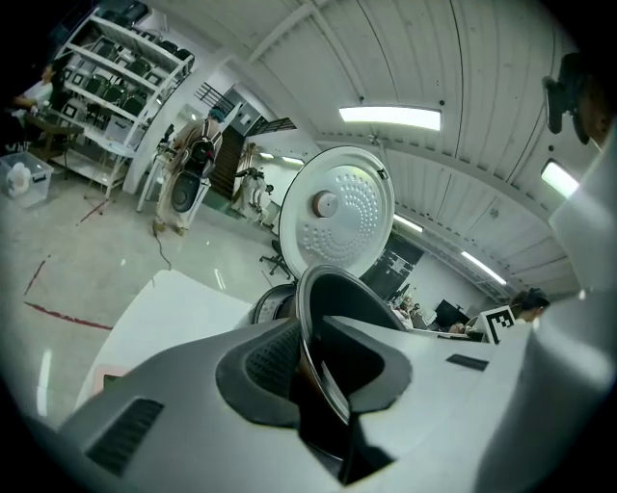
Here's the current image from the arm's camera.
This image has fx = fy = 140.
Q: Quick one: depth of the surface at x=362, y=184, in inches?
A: It's 9.7 in away.
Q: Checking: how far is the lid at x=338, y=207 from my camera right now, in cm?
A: Maybe 24.2 cm.
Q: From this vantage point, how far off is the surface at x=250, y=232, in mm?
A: About 3209 mm from the camera.
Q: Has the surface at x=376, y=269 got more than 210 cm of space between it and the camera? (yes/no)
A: Yes.
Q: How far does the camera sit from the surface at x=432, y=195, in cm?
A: Roughly 217.7 cm from the viewpoint.
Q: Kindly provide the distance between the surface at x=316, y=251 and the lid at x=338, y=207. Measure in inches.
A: That's roughly 3.4 in.
